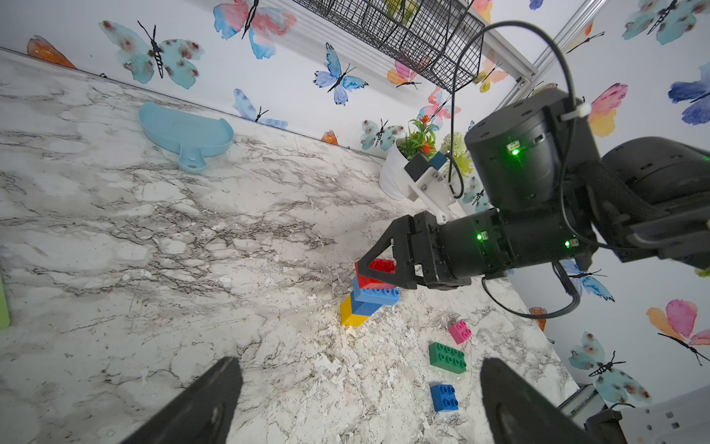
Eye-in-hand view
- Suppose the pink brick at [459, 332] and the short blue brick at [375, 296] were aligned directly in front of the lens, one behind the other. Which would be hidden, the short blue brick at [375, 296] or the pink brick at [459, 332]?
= the pink brick
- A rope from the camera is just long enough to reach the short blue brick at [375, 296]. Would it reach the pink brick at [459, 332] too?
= no
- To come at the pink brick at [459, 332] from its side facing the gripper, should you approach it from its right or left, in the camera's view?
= left
